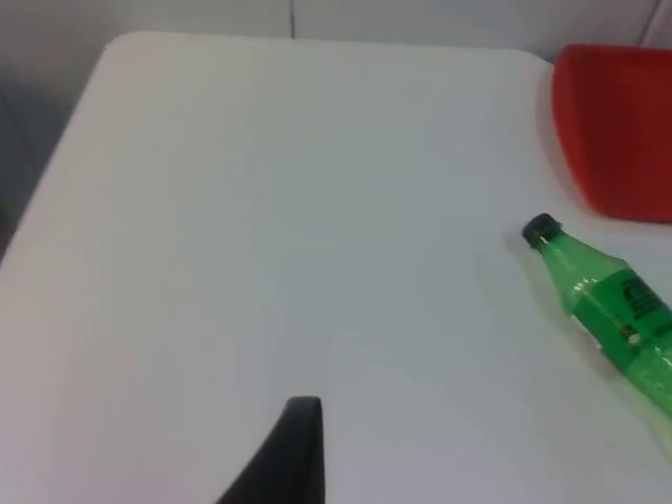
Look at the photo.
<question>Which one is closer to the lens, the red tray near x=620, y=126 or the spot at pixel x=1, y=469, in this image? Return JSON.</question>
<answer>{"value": "spot at pixel x=1, y=469"}</answer>
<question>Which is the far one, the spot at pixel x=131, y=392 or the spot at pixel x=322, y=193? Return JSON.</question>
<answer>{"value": "spot at pixel x=322, y=193"}</answer>
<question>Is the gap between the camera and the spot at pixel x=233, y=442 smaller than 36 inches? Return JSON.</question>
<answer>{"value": true}</answer>
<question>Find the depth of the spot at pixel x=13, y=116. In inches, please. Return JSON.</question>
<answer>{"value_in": 35.0}</answer>
